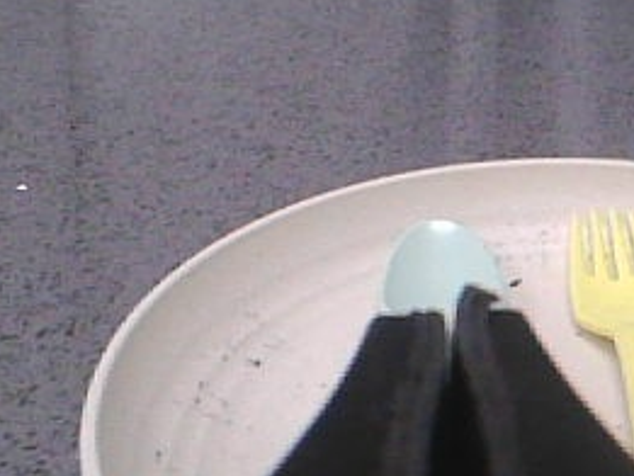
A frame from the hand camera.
How far apart are the surface at (358,146) and the surface at (146,176) in real space, point to point (millimetres)? A rough figure will do.
74
If you stretched a string from the surface at (574,134) straight to the surface at (538,154), how long would it be (millimetres)? A rough figure will do.
22
So how far away from us is the surface at (25,219) in this picture (millimetres)? A rough figure will do.
390
depth of the surface at (49,435)
In millimetres, please. A rough figure will do.
286
depth of the surface at (538,154)
In millimetres, please. A rough figure will do.
413
distance from camera to the surface at (146,176) (millimetres)? A rough figure will do.
416
